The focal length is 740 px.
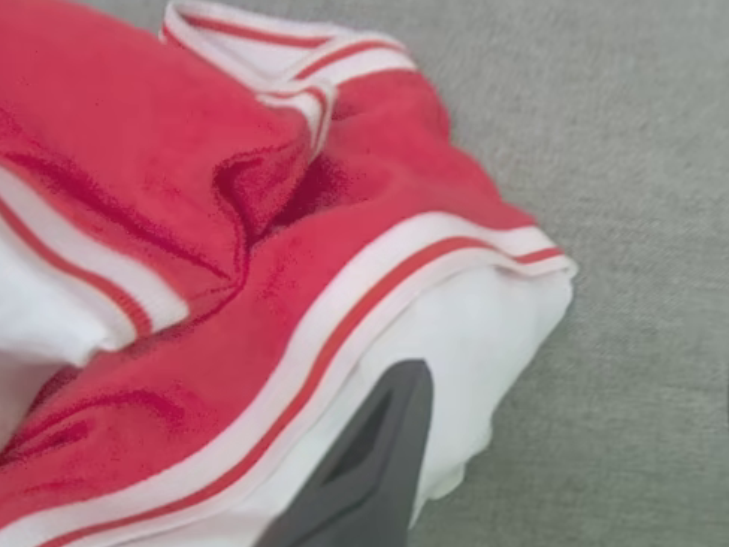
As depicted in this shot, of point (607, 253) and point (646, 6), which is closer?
point (607, 253)

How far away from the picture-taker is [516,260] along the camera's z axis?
0.528 ft

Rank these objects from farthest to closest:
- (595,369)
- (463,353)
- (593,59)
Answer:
(593,59) > (595,369) > (463,353)

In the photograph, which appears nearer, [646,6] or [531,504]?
[531,504]

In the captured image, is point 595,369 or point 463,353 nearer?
point 463,353

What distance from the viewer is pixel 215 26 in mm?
224

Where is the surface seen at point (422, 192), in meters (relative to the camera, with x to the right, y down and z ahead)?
(0.013, -0.018, 0.164)

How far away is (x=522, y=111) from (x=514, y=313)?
87 mm

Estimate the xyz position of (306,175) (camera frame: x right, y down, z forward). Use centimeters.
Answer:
(-1.3, -2.3, 18.2)

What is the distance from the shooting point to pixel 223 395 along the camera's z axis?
162mm

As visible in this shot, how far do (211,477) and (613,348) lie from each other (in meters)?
0.096

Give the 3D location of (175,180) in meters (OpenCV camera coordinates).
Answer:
(-0.037, -0.019, 0.166)

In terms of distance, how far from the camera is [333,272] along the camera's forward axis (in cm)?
15.7

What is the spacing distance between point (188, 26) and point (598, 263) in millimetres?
133

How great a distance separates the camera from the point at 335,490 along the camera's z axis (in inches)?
3.34

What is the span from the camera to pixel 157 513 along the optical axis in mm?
161

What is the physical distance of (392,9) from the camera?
0.811 feet

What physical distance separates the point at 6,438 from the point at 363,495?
0.117m

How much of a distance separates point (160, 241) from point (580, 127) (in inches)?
4.64

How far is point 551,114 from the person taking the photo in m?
0.215

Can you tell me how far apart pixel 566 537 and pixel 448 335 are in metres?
0.061

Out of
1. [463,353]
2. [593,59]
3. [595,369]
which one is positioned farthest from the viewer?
[593,59]

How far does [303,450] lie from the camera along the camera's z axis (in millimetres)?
153
